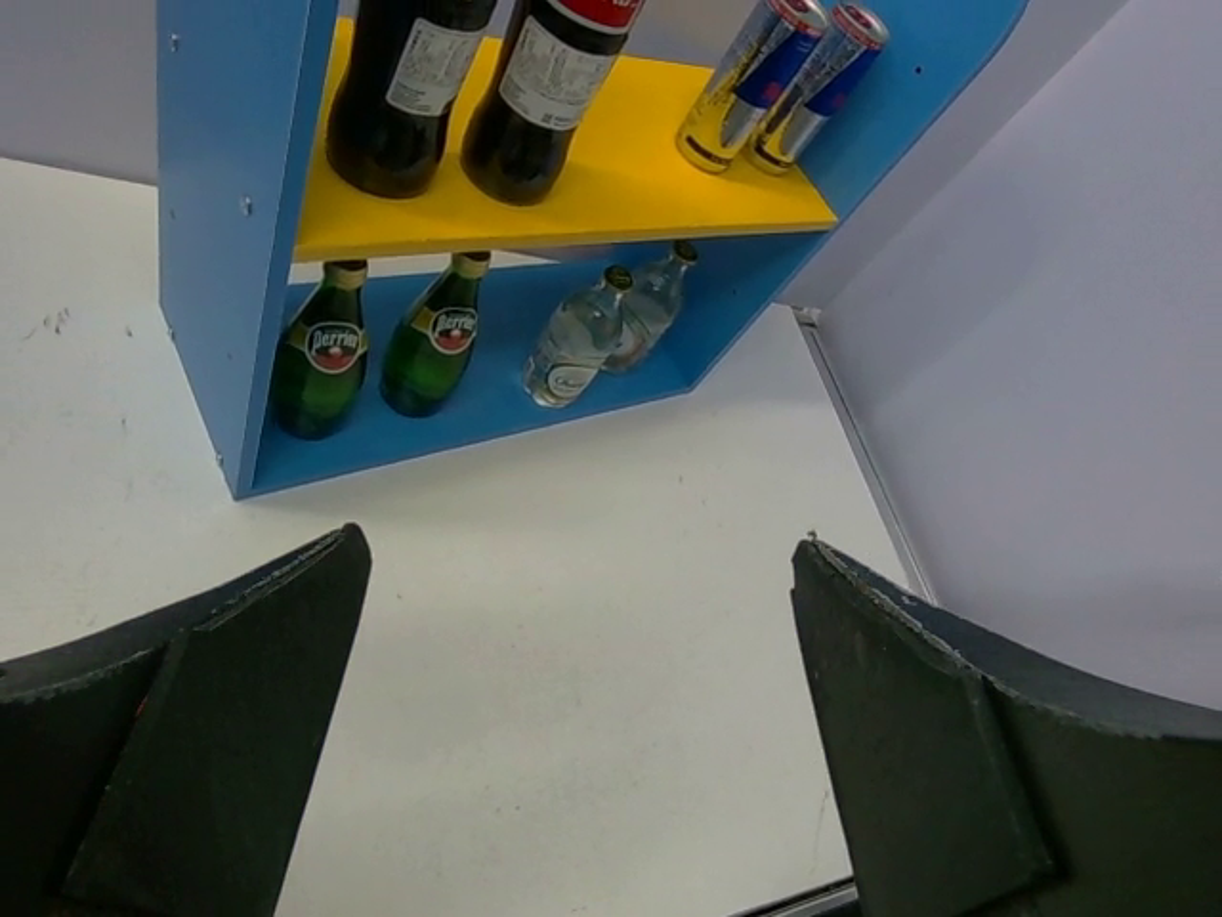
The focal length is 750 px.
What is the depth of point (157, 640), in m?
0.089
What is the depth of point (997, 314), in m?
0.889
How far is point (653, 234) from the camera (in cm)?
54.9
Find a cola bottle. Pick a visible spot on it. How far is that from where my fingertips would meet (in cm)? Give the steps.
Where the fingertips would meet: at (578, 552), depth ≈ 14.9 cm
Cola bottle: at (562, 46), depth ≈ 39.4 cm
Ahead = object depth - fingertip depth = 39.4 - 14.9 = 24.5 cm
Right of the fingertips ≈ -1.8 cm
Down from the fingertips ≈ -23.9 cm
Distance = √(ahead² + right² + down²) = √(24.5² + (-1.8)² + (-23.9)²) = 34.3 cm
